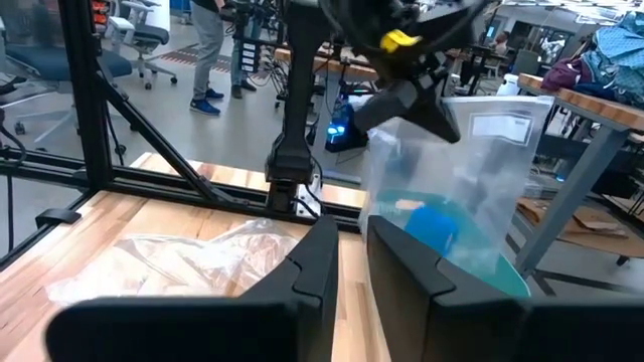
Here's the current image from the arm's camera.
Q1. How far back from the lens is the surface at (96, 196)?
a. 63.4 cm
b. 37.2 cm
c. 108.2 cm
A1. a

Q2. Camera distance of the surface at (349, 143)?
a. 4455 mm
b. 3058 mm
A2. b

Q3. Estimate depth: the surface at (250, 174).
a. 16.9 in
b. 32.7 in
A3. b

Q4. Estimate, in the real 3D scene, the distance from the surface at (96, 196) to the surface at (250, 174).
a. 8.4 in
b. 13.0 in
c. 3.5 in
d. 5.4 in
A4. b

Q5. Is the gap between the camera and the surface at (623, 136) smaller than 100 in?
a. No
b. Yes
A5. b

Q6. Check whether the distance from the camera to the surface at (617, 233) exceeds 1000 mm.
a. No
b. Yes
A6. b

